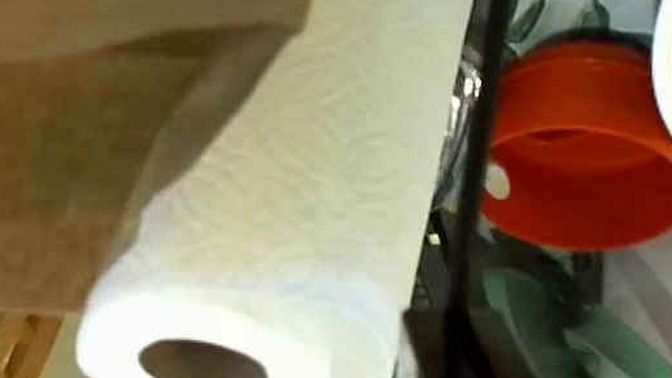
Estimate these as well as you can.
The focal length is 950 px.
Query: How far is point (88, 106) from me, looking through this camera? Use metres. Tell me briefly.
Result: 0.310 m or so.
Query: camera to point (472, 374) distance pls
Use metres. Tell me briefly.
Result: Approximately 0.142 m.
Query: Calculate the distance from point (88, 106) to point (34, 281). Use metres. Tell me briefly.
Result: Roughly 0.069 m.
